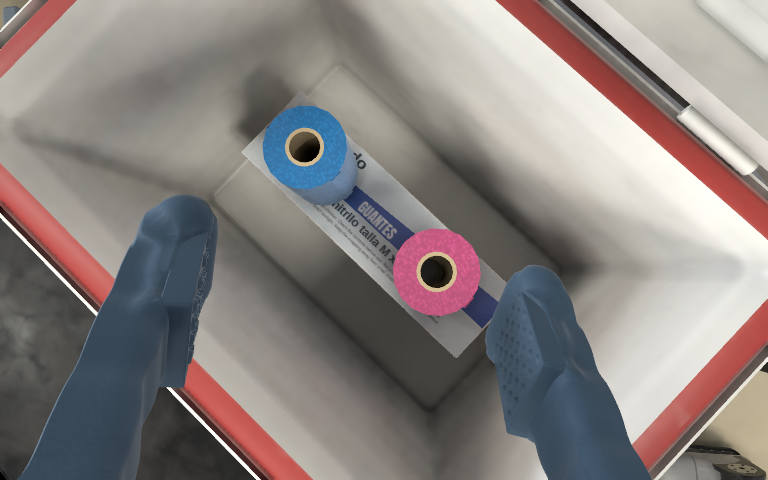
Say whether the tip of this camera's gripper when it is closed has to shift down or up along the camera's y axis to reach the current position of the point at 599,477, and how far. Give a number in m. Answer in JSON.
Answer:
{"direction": "down", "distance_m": 0.028}

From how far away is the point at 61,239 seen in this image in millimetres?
239

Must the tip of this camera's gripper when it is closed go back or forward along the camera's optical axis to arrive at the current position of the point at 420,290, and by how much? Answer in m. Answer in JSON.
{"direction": "forward", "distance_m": 0.161}

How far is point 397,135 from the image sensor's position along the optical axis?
1.645ft

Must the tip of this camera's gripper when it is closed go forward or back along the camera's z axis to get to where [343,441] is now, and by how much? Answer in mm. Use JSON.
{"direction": "forward", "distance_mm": 132}

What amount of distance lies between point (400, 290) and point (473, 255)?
4.8 cm

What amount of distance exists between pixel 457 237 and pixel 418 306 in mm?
47

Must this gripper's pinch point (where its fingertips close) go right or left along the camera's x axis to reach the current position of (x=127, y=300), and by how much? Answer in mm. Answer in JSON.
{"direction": "left", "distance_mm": 41}

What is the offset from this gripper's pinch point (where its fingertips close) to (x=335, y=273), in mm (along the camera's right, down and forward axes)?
(-42, 22, 360)

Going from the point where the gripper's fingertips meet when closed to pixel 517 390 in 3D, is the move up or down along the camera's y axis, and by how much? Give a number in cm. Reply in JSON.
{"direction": "down", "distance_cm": 2.3}

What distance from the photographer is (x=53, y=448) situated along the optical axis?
0.207ft

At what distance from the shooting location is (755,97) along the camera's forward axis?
218mm

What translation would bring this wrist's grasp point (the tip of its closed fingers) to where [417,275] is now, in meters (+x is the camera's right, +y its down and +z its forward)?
(0.026, 0.010, 0.162)

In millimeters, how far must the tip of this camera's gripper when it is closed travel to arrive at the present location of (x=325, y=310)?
366

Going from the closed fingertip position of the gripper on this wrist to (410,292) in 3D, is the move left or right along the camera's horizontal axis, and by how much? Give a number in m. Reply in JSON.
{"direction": "right", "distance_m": 0.022}

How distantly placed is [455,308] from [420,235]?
48 millimetres

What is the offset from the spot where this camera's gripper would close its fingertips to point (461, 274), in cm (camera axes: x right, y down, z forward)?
(5.2, 0.9, 16.1)

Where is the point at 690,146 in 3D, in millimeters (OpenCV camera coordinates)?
(140, -43, 229)

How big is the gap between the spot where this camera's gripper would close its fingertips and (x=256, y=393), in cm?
13.2

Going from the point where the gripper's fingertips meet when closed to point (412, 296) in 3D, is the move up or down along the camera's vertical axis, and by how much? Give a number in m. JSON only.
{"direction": "down", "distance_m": 0.023}
